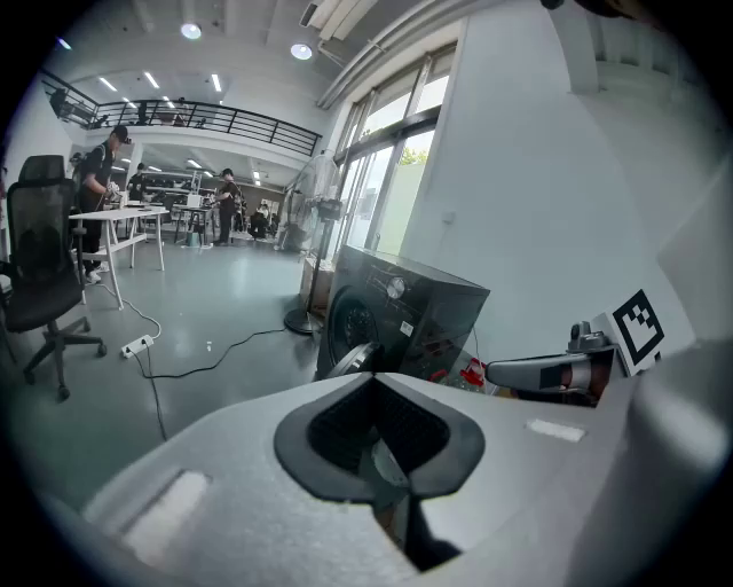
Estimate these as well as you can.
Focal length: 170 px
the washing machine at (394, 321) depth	49.8 cm
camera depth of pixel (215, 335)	97.5 cm
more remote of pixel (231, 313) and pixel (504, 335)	Pixel (231, 313)
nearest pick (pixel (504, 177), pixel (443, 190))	Pixel (504, 177)
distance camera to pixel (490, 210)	89.7 cm
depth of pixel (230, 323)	114.2 cm
